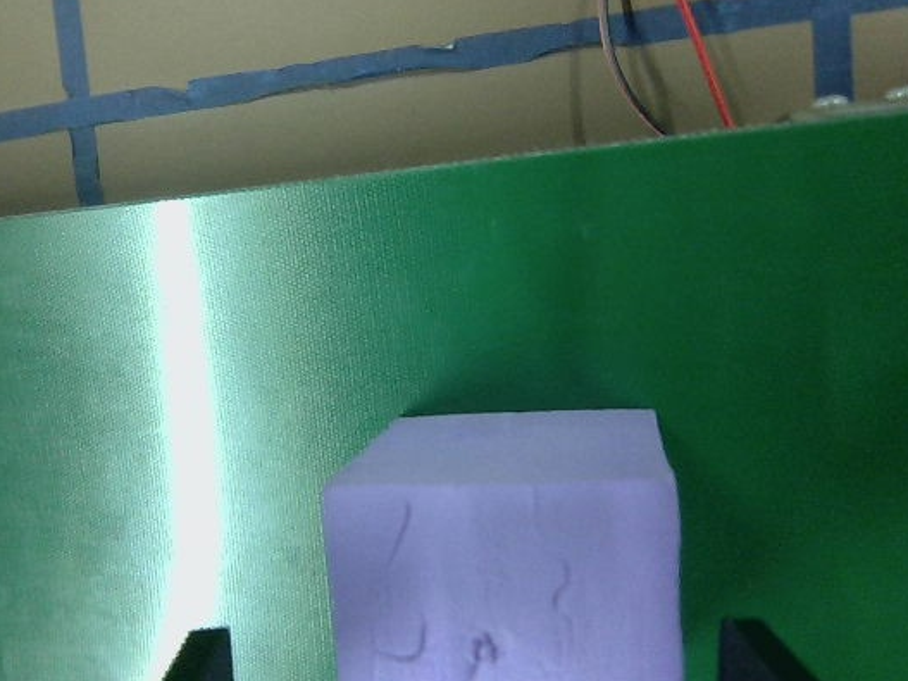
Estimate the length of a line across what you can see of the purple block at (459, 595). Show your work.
Physical span ≈ 5.9 cm
Opposite edges: (333, 601), (677, 586)
Apparent span = √((677 − 333)² + (601 − 586)²) = 344 px
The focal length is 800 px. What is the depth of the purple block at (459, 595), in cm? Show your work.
Distance from the camera = focal length × physical span / apparent span = 800 × 5.9 / 344 = 13.7 cm
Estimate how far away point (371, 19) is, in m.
0.249
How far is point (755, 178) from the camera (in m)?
0.167
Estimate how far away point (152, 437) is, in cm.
20.6
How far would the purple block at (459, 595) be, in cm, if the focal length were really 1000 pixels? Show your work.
Distance from the camera = focal length × physical span / apparent span = 1000 × 5.9 / 344 = 17.2 cm
